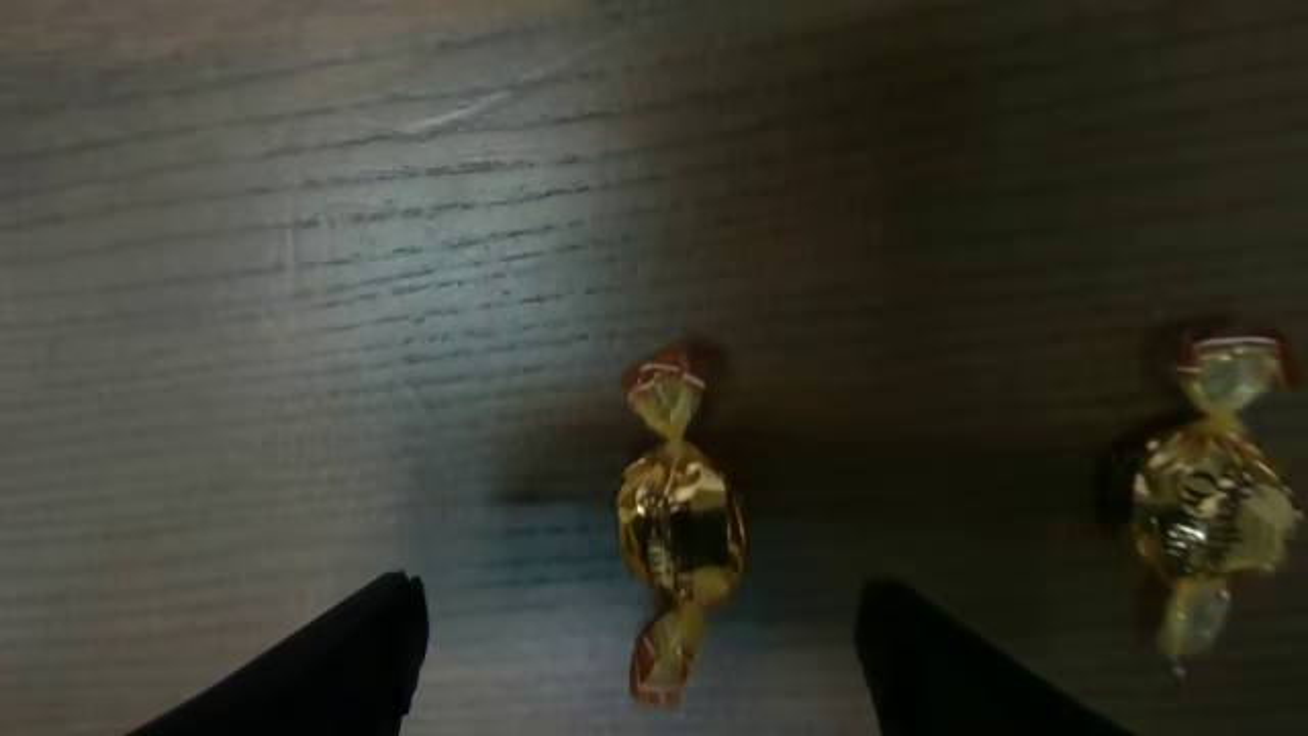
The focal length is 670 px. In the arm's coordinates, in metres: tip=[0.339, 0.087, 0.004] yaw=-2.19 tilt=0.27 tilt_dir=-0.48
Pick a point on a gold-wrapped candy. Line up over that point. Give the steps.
Gold-wrapped candy: pixel (679, 503)
Spot straight below the gripper: (653, 567)
Gap right in the picture ≈ 0.004 m
Gap up in the picture ≈ 0.010 m
Picture right, in the arm's axes = (cos(yaw), sin(yaw)) = (cos(-2.19), sin(-2.19)) = (-0.580, -0.814)
Picture up, in the arm's axes = (-sin(yaw), cos(yaw)) = (0.814, -0.580)
Move = gap right · picture right + gap up · picture up = 0.004 · (-0.580, -0.814) + 0.010 · (0.814, -0.580) = (0.006, -0.009) m
Goal = tip + move = (0.339, 0.087) + (0.006, -0.009) = (0.345, 0.078) m
Distance to move = √(0.006² + (-0.009)²) = 0.011 m
Lined up before the move (within 0.02 m)? 0.011 < 0.02, so yes
